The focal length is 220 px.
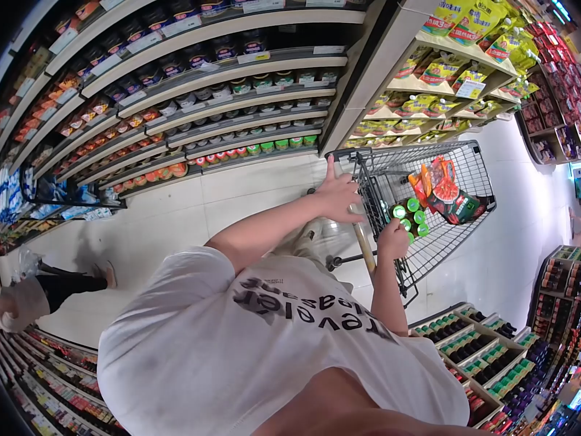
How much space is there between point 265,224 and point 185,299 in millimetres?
260

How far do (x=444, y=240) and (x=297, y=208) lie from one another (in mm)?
723

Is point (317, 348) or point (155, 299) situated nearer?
point (155, 299)

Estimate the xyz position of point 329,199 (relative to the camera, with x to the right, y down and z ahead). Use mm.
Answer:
(92, -45, 520)

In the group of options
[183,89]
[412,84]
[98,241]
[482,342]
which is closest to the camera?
[183,89]

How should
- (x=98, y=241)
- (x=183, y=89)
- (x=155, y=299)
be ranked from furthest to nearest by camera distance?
(x=98, y=241) > (x=183, y=89) > (x=155, y=299)

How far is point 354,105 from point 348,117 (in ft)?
0.382

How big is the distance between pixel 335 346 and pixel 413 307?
1685 mm

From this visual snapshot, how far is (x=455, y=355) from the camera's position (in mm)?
903

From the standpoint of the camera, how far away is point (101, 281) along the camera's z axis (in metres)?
1.705

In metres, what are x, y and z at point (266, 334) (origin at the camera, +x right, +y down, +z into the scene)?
(-0.026, 0.118, 0.205)

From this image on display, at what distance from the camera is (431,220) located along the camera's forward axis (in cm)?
102.7

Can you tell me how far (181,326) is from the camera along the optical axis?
168mm

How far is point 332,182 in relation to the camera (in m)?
0.540

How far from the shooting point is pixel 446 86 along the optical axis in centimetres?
59.1

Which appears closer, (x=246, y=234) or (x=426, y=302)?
(x=246, y=234)

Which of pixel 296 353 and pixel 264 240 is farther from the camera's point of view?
pixel 264 240

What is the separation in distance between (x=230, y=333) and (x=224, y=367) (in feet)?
0.126

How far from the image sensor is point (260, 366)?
167 mm

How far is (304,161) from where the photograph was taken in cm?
142.4

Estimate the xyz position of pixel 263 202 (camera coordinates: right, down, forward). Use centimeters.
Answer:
(-17.6, -9.8, 144.3)

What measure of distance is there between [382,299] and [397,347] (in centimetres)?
25.9

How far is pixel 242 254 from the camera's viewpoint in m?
0.376
